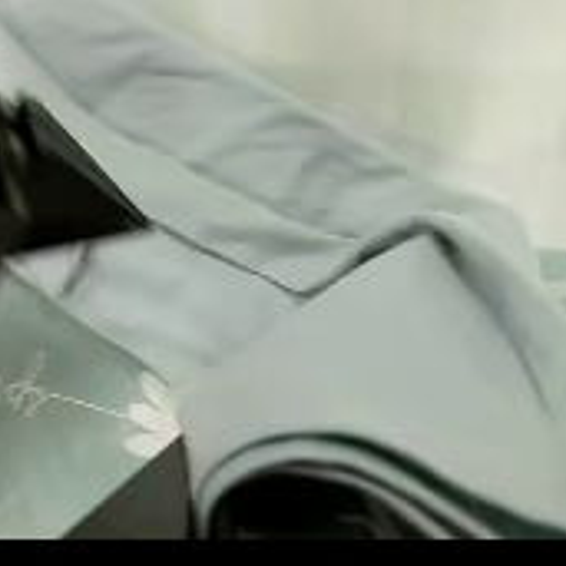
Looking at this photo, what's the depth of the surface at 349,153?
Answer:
Approximately 16.3 in.
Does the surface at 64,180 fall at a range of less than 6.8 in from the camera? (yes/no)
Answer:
No.
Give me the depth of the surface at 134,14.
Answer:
Approximately 18.4 in.
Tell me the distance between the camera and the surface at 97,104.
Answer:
Approximately 18.9 in.
